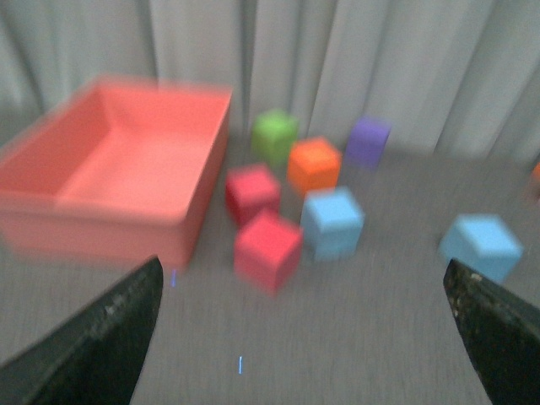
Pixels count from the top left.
Question: Would a person carrying the light-blue foam cube at (478, 240) over to the orange foam cube at (314, 168) have to move it toward the right or the left side of the photo? Return JSON.
Answer: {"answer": "left"}

Question: The light-blue foam cube at (478, 240) doesn't move. Which direction in the frame, up or down, does the orange foam cube at (314, 168) have to travel to reach it? Return JSON.
Answer: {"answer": "down"}

Question: Does the orange foam cube at (314, 168) measure wider than 0.055 metres? Return JSON.
Answer: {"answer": true}

